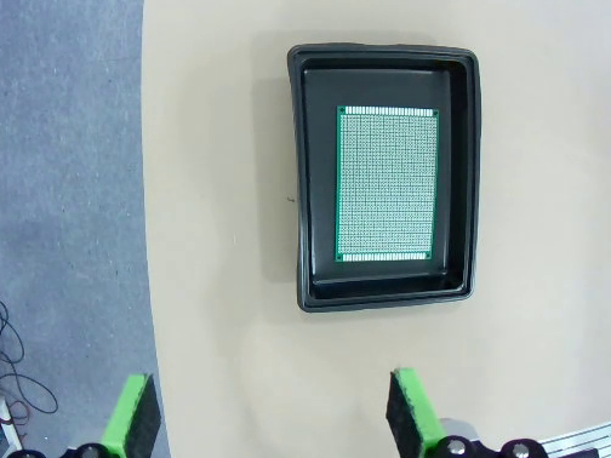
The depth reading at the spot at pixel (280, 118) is 315 millimeters.
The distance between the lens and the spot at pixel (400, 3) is 302 millimeters.
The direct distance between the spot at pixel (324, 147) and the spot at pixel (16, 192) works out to 1228 millimeters.
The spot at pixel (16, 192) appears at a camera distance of 1146 millimeters.
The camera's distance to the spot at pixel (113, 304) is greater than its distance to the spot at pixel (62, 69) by 184 millimeters.
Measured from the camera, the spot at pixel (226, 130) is 314 millimeters away.
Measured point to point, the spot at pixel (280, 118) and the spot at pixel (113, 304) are 1152 millimeters apart.
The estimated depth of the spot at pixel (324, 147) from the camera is 321 millimeters.
